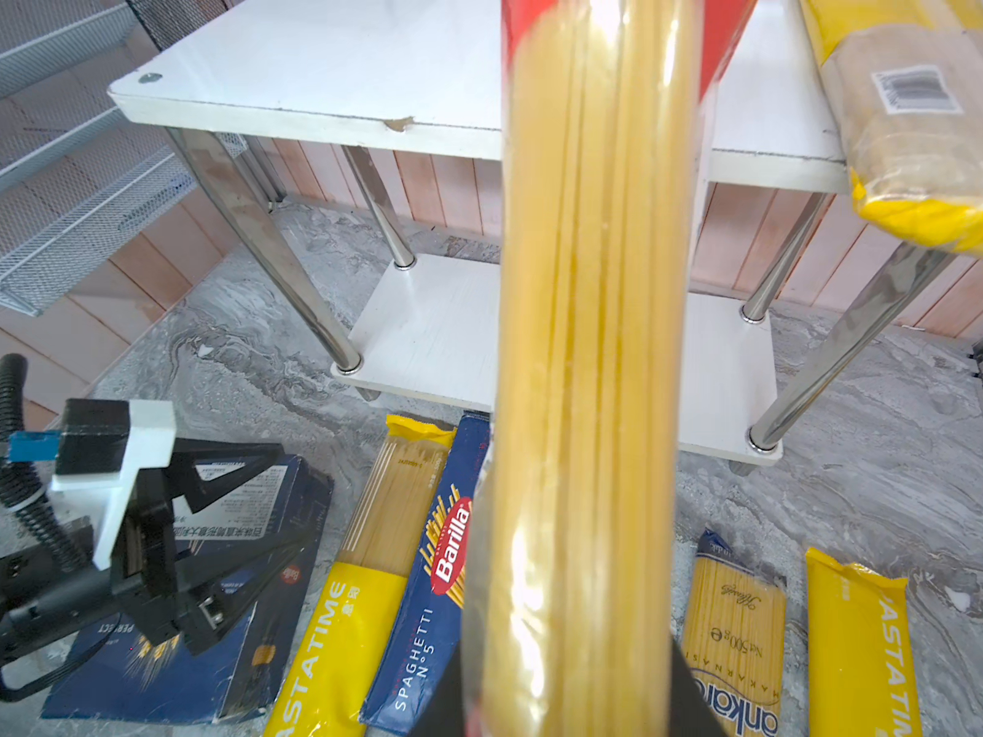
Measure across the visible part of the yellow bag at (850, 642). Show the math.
True span ≈ 8.5 cm
Endpoints: (808, 643), (909, 641)
Span in pixels = √((909 − 808)² + (643 − 641)²) = 101 px
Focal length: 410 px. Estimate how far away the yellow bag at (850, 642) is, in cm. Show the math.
Distance = focal length × true span ÷ span in pixels = 410 × 8.5 ÷ 101 = 34.5 cm
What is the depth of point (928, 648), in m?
0.379
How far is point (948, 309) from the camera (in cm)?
56.4
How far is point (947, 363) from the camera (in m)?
0.547
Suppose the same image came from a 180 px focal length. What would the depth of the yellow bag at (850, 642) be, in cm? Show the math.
Distance = focal length × true span ÷ span in pixels = 180 × 8.5 ÷ 101 = 15.1 cm
